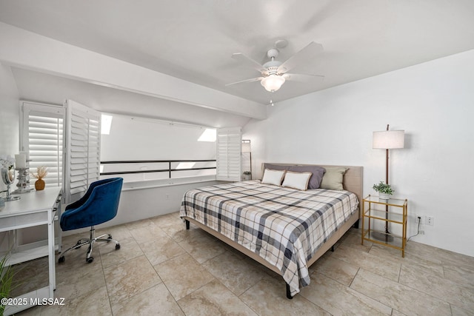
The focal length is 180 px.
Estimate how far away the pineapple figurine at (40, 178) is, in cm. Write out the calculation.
Edges: (38, 167), (42, 190)
Actual size ≈ 28.6 cm
Size in the image = √((42 − 38)² + (190 − 167)²) = 23 px
Depth = focal length × actual size ÷ size in the image = 180 × 28.6 ÷ 23 = 223.8 cm
